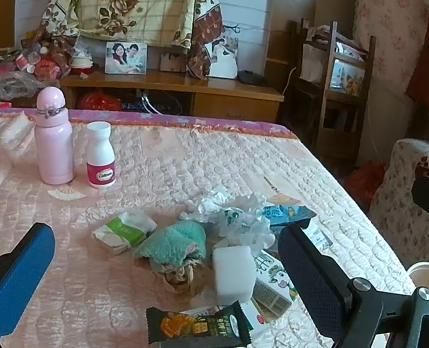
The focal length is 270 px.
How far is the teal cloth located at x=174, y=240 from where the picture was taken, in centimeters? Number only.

25.4

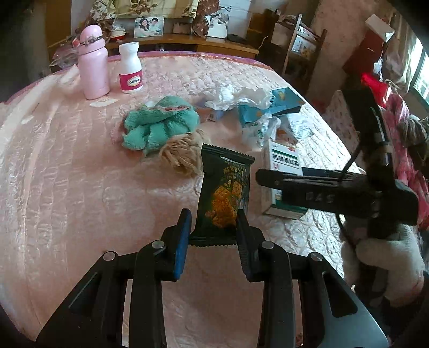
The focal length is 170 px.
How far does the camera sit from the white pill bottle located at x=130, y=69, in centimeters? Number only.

24.4

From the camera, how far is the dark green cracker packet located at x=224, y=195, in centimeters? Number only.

11.8

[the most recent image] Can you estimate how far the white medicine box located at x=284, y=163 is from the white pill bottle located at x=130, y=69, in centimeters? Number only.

32.0

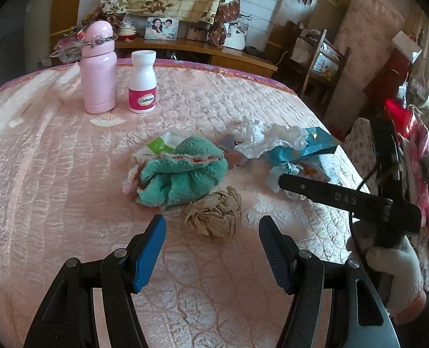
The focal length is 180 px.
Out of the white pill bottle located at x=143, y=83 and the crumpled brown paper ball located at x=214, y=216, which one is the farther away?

white pill bottle

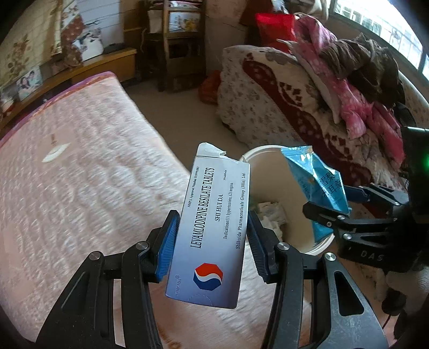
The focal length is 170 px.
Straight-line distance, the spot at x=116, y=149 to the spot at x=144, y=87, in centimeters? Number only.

139.4

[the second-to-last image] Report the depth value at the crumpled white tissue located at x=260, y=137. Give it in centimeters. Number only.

22.9

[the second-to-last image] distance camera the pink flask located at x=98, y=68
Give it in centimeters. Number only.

20.0

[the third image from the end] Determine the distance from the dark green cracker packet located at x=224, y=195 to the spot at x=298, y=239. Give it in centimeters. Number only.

12.7

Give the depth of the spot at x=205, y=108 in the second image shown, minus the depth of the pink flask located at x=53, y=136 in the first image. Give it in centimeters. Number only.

-11.3

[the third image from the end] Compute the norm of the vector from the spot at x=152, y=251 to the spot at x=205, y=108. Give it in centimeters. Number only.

23.1

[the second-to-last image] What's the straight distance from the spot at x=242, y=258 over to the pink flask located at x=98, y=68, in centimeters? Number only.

33.0

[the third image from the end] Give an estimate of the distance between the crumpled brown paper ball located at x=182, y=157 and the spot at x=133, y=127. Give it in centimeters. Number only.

6.9

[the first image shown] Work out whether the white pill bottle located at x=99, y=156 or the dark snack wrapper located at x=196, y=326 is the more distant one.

white pill bottle

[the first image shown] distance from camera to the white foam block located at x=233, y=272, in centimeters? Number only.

25.6

